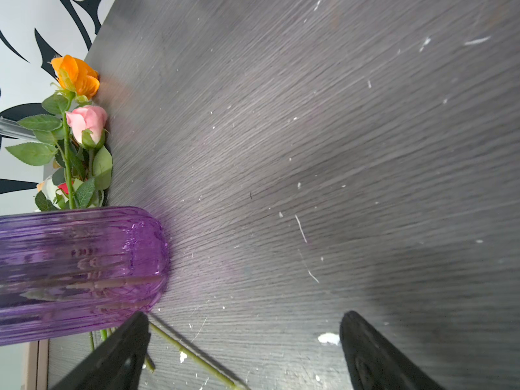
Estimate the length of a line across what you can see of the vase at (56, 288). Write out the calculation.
Actual span ≈ 8.7 cm
Opposite edges: (48, 212), (62, 335)
Span in pixels = √((62 - 48)² + (335 - 212)²) = 124 px
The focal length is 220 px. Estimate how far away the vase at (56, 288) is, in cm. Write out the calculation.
Distance from the camera = focal length × actual span / span in pixels = 220 × 8.7 / 124 = 15.4 cm
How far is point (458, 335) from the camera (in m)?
0.087
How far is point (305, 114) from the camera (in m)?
0.138
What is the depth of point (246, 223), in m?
0.159
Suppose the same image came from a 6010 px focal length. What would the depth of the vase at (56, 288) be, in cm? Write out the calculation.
Distance from the camera = focal length × actual span / span in pixels = 6010 × 8.7 / 124 = 421.7 cm
